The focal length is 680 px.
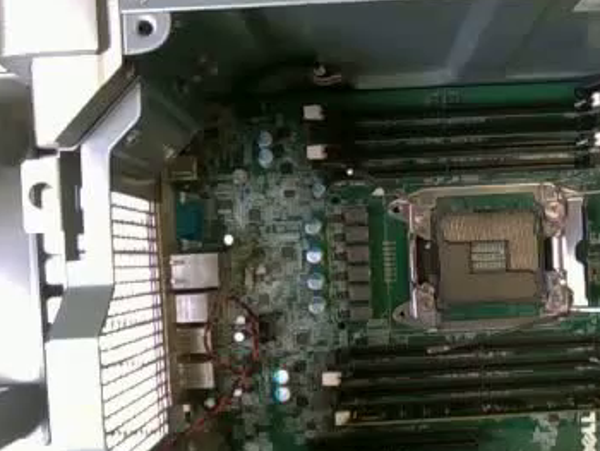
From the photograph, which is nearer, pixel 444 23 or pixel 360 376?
pixel 444 23

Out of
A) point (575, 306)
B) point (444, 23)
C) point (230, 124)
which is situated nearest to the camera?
point (444, 23)

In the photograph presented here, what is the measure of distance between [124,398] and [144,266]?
0.080 meters

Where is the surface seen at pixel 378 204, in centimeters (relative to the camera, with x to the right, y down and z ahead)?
(4.2, -1.1, 35.8)

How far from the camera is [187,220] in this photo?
14.19 inches

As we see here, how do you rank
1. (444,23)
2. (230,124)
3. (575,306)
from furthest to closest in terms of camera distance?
(230,124), (575,306), (444,23)

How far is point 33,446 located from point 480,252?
0.271 metres

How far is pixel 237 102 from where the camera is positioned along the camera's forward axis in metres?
0.367

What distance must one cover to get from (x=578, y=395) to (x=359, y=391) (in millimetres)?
116

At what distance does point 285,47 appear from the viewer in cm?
27.5

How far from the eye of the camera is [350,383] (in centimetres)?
34.7

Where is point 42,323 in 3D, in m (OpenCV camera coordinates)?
(-0.142, 0.055, 0.386)

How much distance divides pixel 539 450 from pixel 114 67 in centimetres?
28.0

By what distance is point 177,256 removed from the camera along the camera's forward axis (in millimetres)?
336

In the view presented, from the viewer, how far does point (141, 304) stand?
30.0 centimetres

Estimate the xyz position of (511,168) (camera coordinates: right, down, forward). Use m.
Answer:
(0.112, -0.030, 0.352)

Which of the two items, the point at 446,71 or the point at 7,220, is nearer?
the point at 446,71

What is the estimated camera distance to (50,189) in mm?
234

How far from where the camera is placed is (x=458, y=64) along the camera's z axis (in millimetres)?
325

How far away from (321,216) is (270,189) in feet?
0.102

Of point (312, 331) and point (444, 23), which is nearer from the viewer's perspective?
point (444, 23)

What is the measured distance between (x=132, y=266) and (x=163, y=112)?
0.229 ft

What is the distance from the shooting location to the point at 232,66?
0.299 metres
